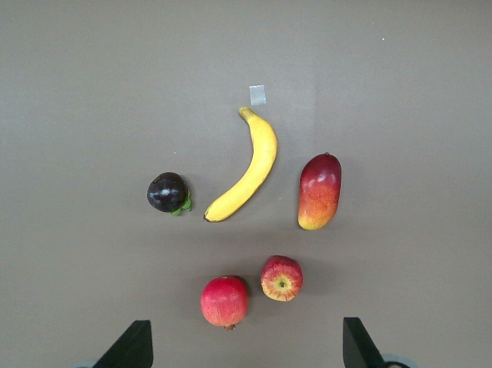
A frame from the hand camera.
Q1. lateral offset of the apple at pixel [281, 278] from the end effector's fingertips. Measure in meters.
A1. 0.028 meters right

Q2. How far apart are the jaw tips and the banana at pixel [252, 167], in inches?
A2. 14.2 inches

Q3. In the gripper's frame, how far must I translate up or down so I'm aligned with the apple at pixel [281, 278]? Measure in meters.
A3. 0.080 meters down

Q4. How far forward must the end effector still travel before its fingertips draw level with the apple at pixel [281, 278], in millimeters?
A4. 324 millimeters

